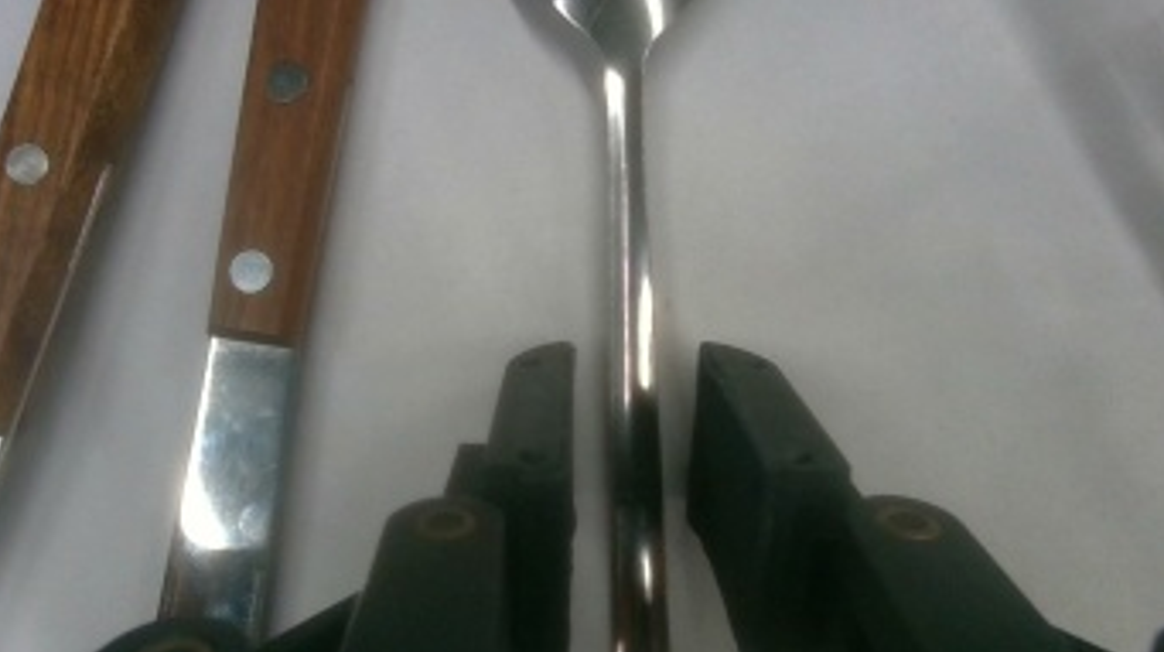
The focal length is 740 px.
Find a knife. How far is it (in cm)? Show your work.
Location: (281, 237)
Endpoints: (216, 275), (310, 291)
Size in pixels = √((310 - 216)² + (291 - 275)²) = 95 px
True size ≈ 1.3 cm
Distance from the camera = focal length · true size / size in pixels = 740 · 1.3 / 95 = 10.1 cm
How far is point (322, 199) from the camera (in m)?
0.11
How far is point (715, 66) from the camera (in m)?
0.11
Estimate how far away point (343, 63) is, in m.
0.11
